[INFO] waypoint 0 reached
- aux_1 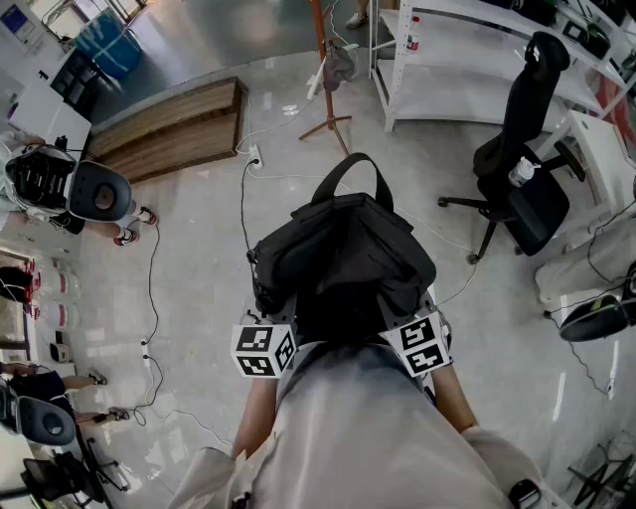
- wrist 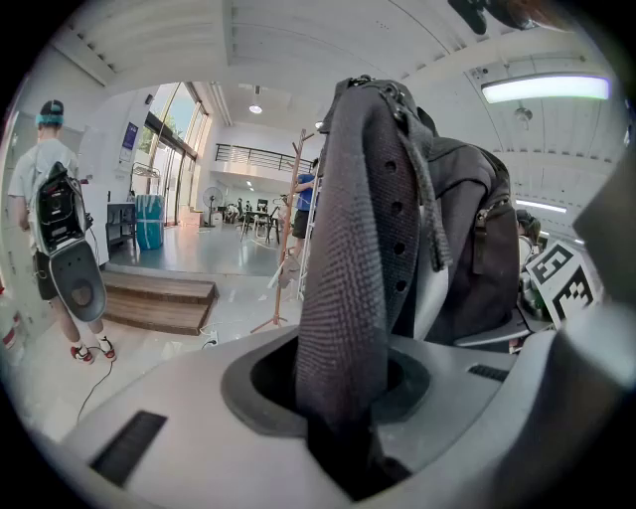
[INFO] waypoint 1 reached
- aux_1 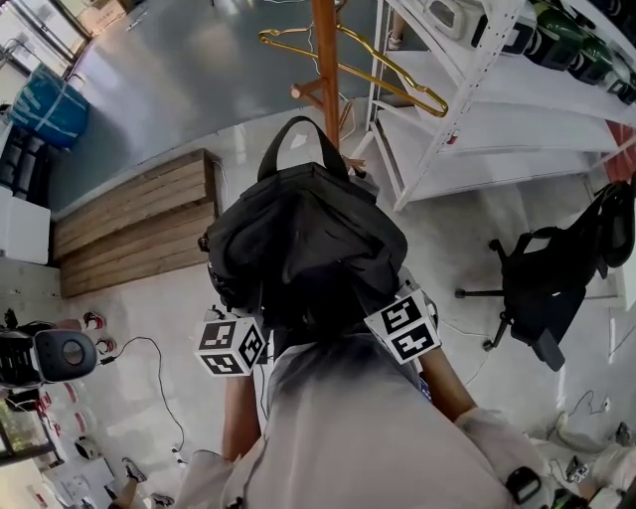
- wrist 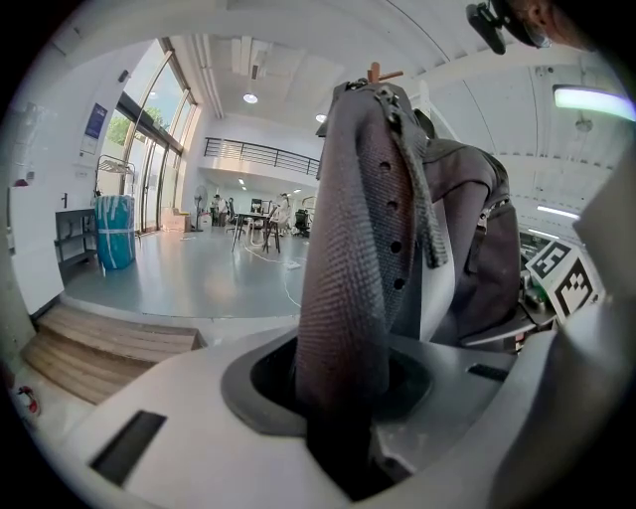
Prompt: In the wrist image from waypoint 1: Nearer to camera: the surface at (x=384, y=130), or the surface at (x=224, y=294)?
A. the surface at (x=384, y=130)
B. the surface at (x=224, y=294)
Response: A.

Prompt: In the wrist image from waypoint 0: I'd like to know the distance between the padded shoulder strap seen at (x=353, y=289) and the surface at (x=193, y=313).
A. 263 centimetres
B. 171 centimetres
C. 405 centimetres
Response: B.

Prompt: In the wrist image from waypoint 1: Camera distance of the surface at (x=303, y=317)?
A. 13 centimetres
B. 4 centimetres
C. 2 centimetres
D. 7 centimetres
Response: D.

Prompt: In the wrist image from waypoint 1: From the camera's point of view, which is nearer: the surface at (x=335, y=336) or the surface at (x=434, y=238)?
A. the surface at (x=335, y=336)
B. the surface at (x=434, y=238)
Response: A.

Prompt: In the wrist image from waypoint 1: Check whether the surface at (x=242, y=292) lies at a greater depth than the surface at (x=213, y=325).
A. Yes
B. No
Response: A.

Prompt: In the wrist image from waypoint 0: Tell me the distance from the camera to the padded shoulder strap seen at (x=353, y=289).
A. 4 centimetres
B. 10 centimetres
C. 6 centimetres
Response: C.

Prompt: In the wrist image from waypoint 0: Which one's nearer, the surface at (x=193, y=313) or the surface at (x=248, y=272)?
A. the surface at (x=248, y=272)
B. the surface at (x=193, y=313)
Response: B.

